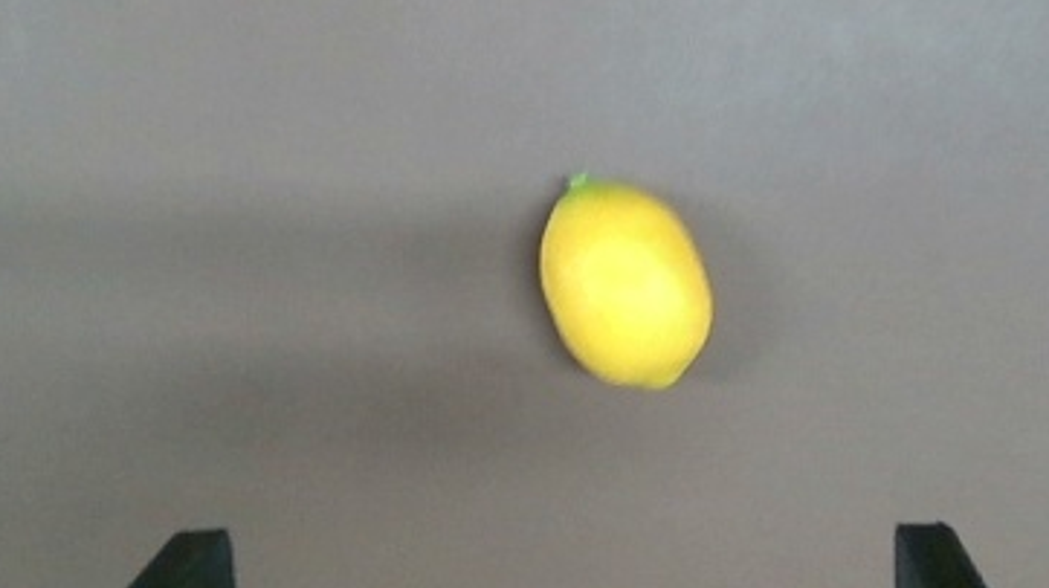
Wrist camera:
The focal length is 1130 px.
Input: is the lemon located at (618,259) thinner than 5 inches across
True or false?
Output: True.
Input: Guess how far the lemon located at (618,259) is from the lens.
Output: 43.7 centimetres.
